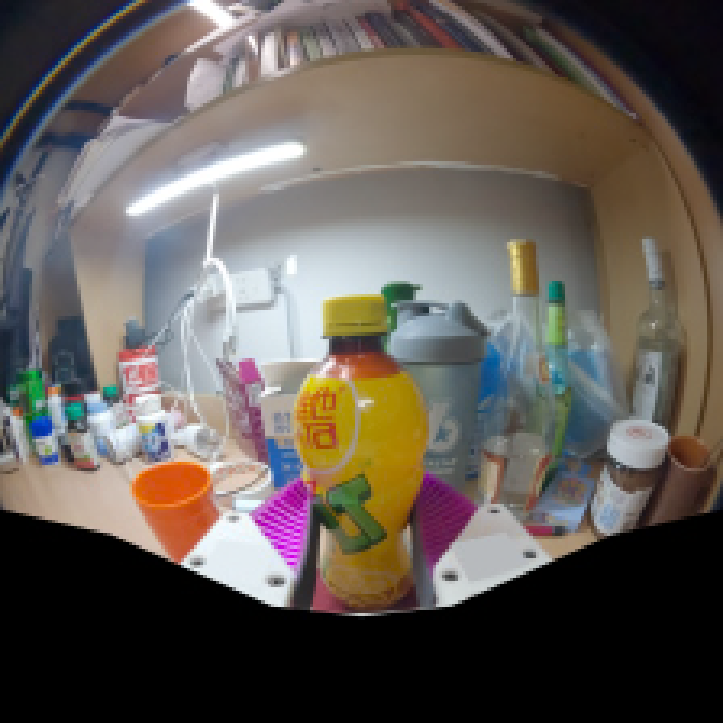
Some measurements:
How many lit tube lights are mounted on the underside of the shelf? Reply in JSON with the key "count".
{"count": 1}
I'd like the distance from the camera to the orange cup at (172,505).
14.4cm
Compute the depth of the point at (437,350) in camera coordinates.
21.5cm
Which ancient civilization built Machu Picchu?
The Inca
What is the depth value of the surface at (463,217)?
49.6cm
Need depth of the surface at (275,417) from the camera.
31.0cm
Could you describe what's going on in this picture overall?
A gripper with purple ridged fingers is around a yellow drink bottle at a cluttered wooden desk. Behind it are more bottles, a grey shaker, cups and jars, with white cables hanging near the wall. A bright tube light is mounted under a shelf that holds a row of books or folders.
